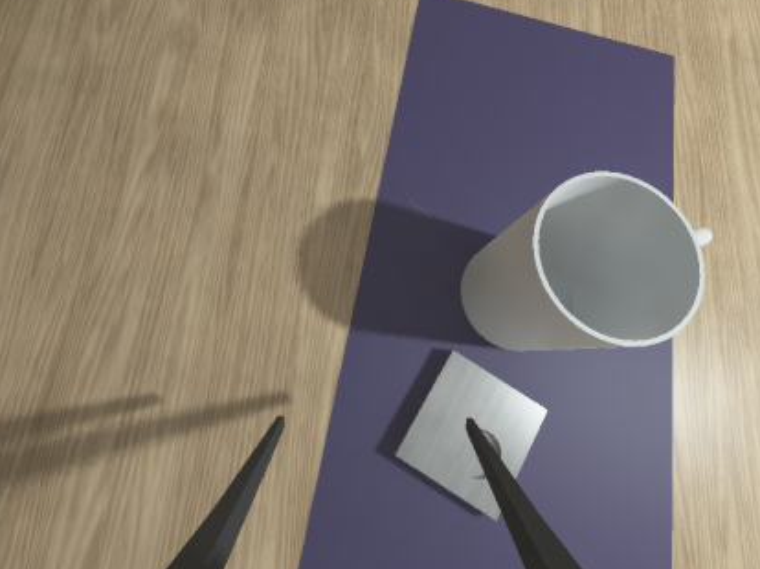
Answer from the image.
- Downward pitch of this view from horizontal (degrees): 74
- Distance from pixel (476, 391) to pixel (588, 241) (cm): 11.5
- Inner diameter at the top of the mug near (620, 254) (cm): 7.7
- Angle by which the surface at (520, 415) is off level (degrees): 0
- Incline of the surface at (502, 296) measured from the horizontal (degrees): 89
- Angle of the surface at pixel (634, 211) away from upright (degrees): 1
